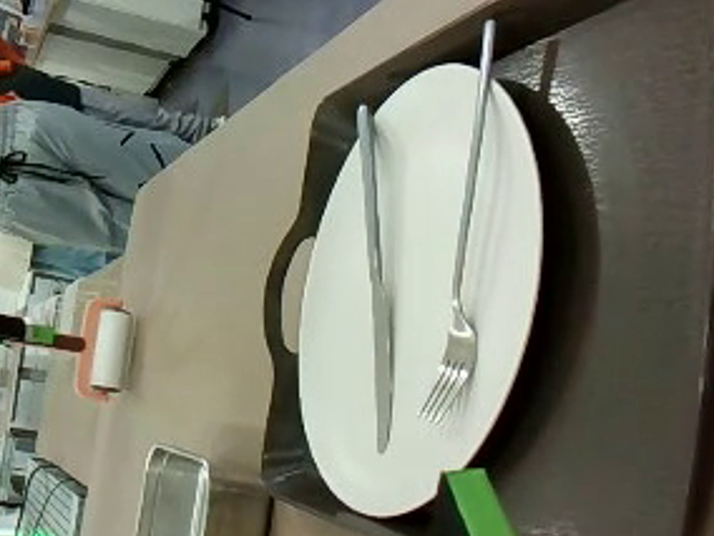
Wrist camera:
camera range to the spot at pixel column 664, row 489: 0.34m.
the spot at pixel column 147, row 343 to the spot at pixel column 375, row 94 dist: 0.60m.
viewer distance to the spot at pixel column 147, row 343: 1.10m.
